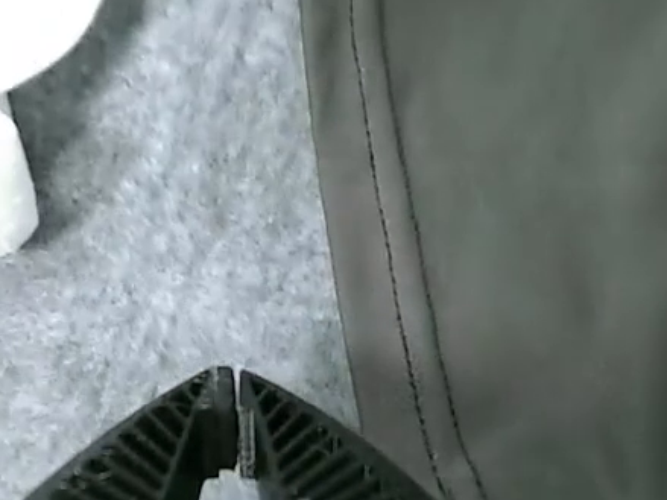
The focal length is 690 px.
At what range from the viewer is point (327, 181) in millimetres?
152

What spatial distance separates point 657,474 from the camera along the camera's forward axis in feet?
0.463

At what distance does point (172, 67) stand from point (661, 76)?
0.105m

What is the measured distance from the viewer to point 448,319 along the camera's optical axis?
0.147 m

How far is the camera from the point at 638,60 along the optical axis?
154 millimetres

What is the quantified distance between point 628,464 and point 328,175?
8.3cm

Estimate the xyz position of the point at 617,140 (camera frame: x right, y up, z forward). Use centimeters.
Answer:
(5.8, 2.3, 15.2)

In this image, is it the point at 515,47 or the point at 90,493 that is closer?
the point at 90,493

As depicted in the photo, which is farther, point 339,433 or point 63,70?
point 63,70

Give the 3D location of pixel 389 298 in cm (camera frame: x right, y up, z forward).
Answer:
(1.2, -1.0, 14.8)

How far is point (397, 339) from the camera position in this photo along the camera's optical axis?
146 mm

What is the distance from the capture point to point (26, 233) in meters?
0.142

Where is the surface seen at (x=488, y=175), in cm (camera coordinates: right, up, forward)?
(3.3, 1.6, 15.2)

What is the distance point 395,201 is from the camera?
0.151 metres

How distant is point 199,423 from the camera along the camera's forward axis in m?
0.113

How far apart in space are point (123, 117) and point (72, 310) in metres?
0.046

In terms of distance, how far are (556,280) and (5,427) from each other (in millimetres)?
123

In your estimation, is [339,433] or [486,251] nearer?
[339,433]

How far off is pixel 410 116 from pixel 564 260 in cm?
4.4

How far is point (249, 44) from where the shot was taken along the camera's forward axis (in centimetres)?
15.7

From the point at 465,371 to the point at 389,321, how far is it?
18 millimetres
